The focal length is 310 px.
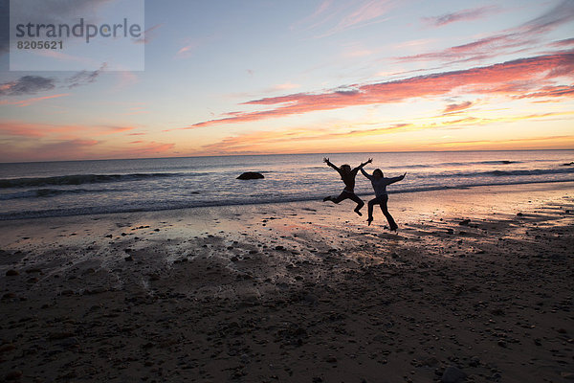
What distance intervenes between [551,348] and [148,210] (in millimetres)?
16799

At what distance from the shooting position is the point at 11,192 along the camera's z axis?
28016 mm

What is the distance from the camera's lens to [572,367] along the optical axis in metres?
3.60

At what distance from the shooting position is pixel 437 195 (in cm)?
2066

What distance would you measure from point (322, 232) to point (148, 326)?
7.01 m

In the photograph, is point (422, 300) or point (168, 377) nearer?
point (168, 377)

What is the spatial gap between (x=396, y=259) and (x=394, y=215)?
20.5ft

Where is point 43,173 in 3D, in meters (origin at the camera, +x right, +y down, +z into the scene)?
(-57.90, -4.21, 74.50)

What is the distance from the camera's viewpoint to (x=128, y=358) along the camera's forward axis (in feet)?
13.2

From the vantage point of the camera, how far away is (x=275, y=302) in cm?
560

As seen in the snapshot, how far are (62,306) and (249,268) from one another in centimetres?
364

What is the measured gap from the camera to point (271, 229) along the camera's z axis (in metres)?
11.6

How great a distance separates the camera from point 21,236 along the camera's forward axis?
11320 mm

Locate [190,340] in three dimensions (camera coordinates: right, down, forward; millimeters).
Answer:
(-1358, 2102, 4426)

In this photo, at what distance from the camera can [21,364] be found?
3.95 meters

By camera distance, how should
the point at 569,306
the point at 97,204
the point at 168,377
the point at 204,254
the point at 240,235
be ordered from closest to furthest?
the point at 168,377 < the point at 569,306 < the point at 204,254 < the point at 240,235 < the point at 97,204

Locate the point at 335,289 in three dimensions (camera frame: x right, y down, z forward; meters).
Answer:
(0.94, 1.90, 6.08)

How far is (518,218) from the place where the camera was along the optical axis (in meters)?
12.3

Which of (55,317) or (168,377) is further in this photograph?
(55,317)

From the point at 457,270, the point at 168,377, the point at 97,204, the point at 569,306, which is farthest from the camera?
the point at 97,204

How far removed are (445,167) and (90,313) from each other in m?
70.9

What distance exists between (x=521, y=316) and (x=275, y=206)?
13532 millimetres

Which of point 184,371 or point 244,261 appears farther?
point 244,261
